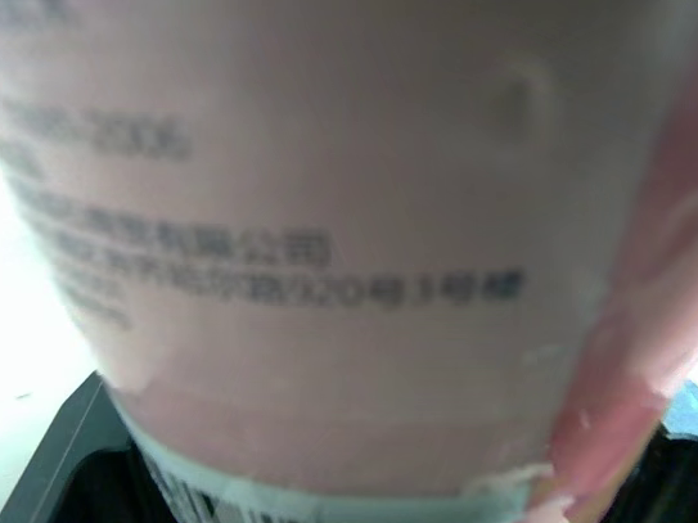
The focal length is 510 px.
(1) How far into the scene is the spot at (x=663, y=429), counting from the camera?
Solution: 62 millimetres
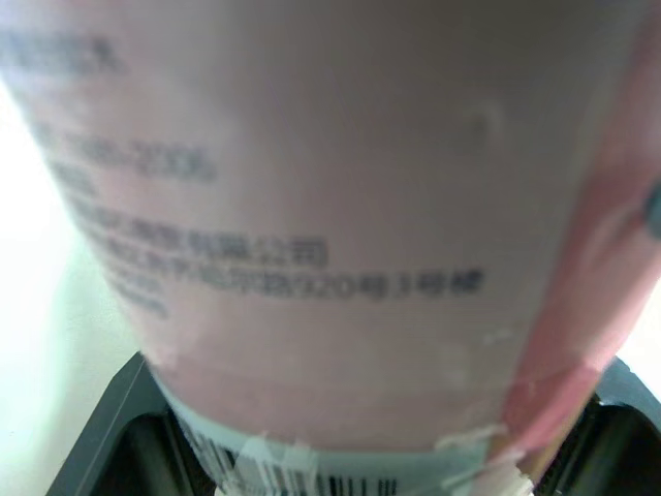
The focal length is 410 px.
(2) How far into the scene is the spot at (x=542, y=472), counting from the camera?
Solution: 65 millimetres
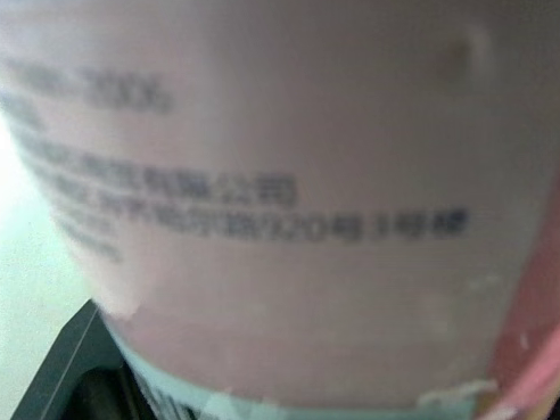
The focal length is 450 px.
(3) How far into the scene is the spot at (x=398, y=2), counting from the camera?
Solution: 38 millimetres
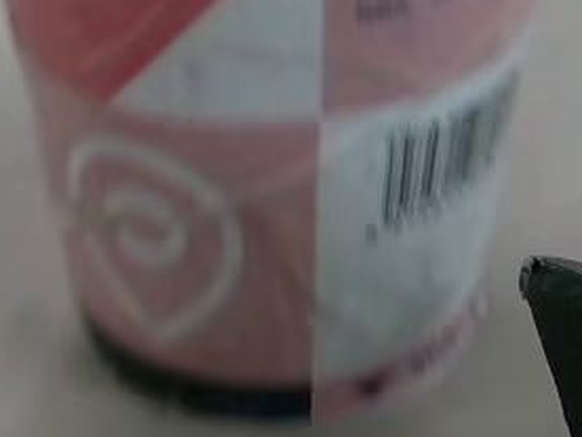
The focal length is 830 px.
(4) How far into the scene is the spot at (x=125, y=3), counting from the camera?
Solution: 93 millimetres
